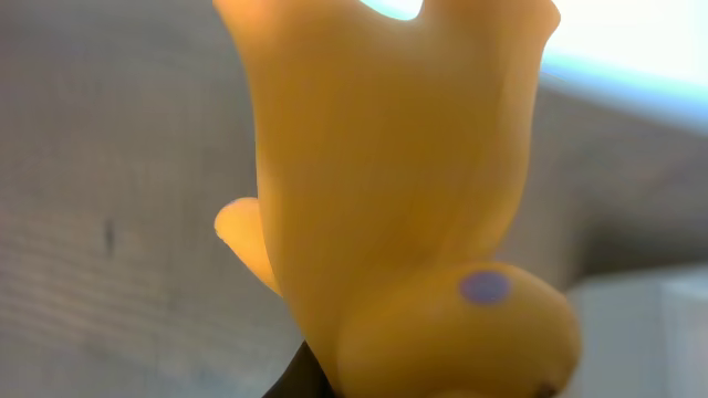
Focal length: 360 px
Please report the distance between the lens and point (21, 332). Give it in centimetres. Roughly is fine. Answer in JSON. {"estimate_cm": 23}
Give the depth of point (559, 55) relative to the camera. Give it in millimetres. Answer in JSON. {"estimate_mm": 369}
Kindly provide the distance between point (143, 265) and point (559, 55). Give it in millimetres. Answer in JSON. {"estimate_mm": 428}
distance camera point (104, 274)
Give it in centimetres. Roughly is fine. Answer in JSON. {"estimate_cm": 25}
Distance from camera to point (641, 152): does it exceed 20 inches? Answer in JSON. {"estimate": false}
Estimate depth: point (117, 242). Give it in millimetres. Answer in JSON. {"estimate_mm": 259}
